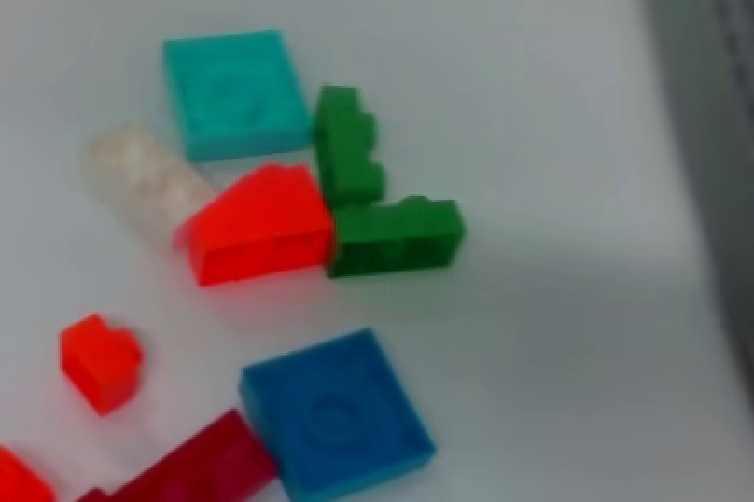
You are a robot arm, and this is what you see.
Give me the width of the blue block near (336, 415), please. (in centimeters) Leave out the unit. 3.3
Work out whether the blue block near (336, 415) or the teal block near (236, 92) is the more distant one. teal block
